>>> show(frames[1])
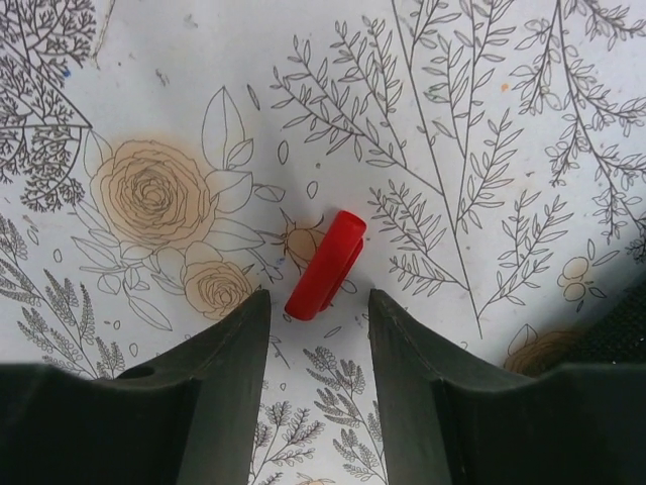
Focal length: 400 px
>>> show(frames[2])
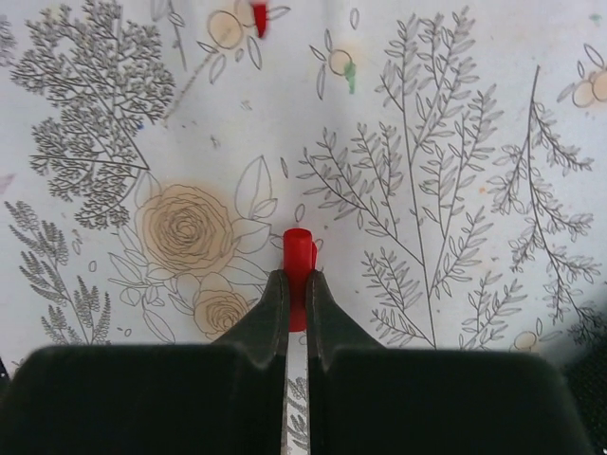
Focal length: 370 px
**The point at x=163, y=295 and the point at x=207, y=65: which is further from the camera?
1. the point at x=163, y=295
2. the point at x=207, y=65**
1.

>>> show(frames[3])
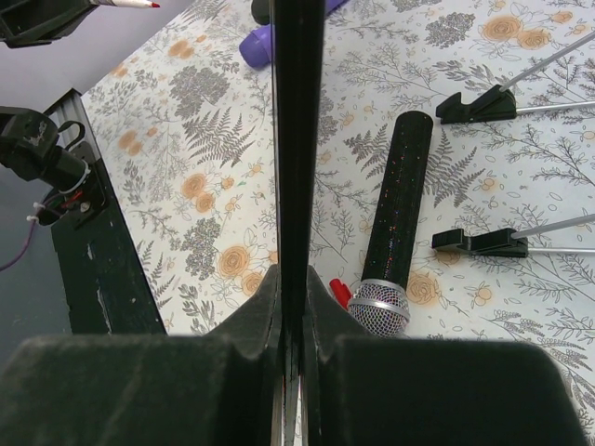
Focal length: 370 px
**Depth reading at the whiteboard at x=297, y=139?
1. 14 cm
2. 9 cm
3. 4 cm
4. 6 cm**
4.

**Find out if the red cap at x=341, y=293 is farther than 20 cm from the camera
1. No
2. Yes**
2.

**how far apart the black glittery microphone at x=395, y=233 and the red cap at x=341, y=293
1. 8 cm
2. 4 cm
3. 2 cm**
1.

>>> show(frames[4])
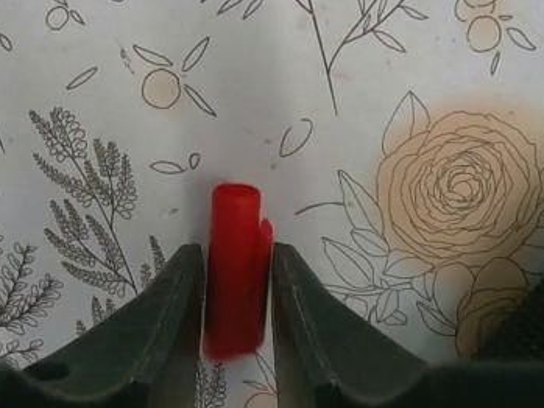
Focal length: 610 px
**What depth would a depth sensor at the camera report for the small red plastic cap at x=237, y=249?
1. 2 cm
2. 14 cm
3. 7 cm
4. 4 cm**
2.

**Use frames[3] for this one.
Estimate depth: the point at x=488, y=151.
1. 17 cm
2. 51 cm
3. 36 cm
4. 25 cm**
3.

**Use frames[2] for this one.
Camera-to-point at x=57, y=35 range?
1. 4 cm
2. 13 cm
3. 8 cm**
2.

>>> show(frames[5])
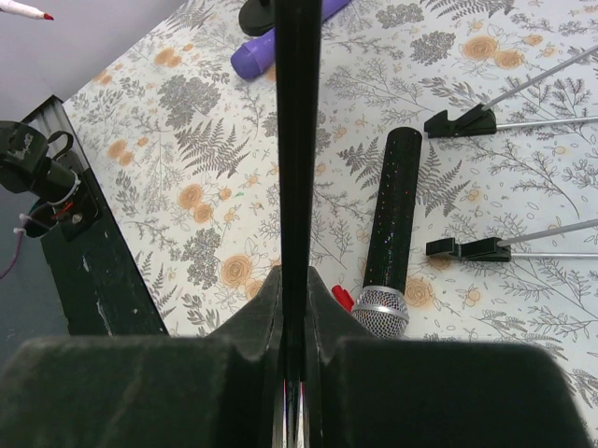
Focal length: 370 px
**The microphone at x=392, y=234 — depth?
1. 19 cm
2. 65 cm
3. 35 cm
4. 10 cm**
3.

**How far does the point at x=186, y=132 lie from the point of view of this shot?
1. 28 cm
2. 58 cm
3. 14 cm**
2.

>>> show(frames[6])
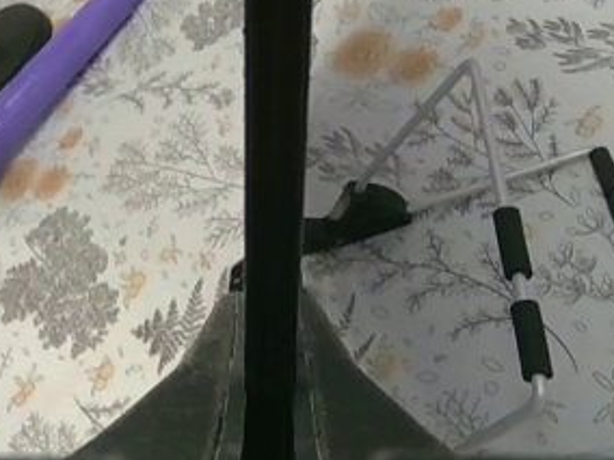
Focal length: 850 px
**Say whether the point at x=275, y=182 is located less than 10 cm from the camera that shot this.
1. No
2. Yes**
2.

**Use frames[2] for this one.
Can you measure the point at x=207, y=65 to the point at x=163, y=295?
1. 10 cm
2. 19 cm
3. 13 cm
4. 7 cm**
1.

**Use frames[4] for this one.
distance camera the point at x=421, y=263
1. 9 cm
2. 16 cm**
2.

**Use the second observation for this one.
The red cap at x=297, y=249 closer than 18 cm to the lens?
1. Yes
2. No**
1.

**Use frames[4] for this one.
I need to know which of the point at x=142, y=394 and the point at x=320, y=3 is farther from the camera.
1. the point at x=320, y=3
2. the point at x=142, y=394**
1.

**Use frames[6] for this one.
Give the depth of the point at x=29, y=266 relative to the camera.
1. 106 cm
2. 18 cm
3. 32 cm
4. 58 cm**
4.

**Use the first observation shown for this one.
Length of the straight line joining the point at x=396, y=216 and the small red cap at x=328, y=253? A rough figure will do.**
3 cm

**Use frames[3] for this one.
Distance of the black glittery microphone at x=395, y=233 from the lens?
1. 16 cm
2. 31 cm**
2.

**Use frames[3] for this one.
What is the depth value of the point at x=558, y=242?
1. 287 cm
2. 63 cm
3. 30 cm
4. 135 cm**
3.

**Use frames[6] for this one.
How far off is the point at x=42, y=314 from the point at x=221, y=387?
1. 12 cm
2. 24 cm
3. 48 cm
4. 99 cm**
3.

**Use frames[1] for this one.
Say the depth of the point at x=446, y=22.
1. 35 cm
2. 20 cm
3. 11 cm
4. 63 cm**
3.

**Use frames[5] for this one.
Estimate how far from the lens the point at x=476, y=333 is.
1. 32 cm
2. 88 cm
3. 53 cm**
1.

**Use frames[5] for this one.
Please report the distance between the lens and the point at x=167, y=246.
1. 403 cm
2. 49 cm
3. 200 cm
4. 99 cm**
2.

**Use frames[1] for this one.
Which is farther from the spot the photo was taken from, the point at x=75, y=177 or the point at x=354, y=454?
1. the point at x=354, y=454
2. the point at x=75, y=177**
1.

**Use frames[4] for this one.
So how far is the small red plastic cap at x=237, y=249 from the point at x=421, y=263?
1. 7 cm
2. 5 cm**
2.

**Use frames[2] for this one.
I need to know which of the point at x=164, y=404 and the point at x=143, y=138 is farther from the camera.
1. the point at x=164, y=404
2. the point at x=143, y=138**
2.

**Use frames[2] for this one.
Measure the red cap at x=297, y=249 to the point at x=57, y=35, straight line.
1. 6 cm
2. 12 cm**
2.

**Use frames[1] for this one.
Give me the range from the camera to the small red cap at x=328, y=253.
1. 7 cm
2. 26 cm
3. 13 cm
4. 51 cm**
3.

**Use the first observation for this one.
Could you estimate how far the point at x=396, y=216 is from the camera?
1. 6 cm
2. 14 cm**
2.

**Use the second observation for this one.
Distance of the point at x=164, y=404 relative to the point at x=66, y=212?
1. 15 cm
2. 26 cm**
1.

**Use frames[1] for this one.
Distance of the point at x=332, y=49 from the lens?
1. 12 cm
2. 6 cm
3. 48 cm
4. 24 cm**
1.

